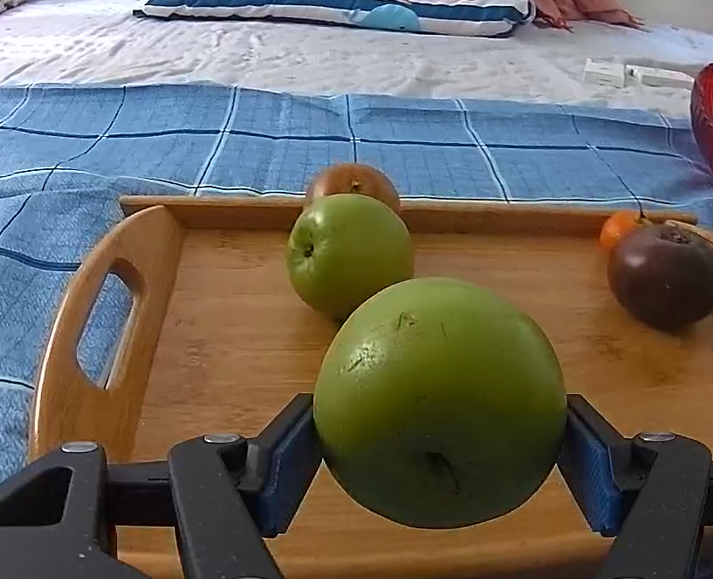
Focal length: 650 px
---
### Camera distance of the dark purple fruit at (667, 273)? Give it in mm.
302 millimeters.

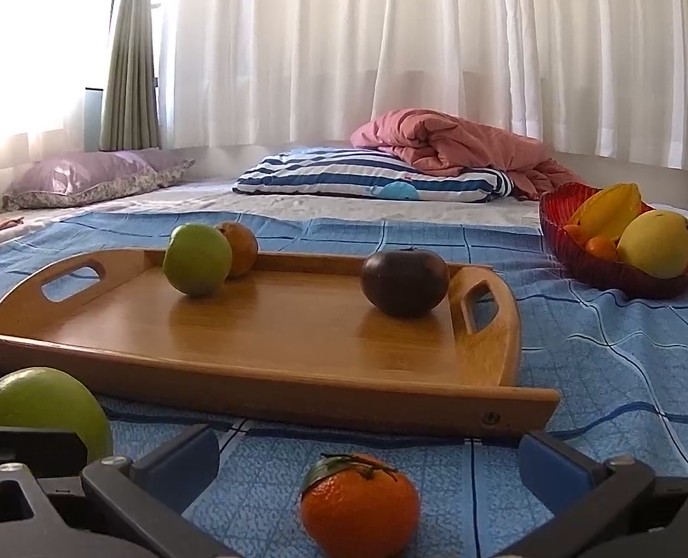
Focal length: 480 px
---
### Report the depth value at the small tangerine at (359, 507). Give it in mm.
137 millimeters.

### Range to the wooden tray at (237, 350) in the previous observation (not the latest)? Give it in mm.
293 millimeters.

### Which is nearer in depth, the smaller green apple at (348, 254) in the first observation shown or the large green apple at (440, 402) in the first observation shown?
The large green apple.

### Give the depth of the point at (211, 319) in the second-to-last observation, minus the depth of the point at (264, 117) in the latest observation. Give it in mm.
-1469 millimeters.

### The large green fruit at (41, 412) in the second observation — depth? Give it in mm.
145 millimeters.

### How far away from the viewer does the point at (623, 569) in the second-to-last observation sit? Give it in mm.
64 millimeters.

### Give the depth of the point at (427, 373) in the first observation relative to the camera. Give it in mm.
122 millimeters.

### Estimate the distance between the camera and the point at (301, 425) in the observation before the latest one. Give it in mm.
130 millimeters.

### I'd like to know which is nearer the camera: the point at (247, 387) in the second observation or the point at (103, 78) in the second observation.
The point at (247, 387) in the second observation.

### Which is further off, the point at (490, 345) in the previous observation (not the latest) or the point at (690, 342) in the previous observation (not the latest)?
The point at (690, 342) in the previous observation (not the latest).

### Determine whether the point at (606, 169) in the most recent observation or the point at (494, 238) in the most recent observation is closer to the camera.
The point at (494, 238) in the most recent observation.

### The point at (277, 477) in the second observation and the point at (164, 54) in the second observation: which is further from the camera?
The point at (164, 54) in the second observation.

